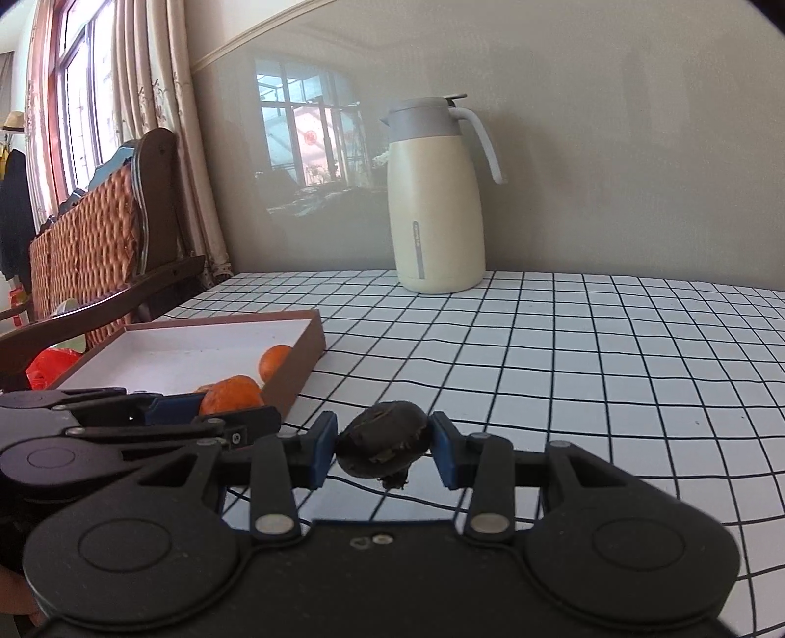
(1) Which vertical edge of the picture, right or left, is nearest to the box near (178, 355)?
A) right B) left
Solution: B) left
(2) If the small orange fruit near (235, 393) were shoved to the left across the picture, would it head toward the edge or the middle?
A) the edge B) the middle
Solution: A) the edge
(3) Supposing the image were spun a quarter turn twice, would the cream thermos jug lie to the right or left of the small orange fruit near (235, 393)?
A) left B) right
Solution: A) left
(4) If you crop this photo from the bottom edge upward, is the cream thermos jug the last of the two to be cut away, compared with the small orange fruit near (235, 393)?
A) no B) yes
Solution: B) yes
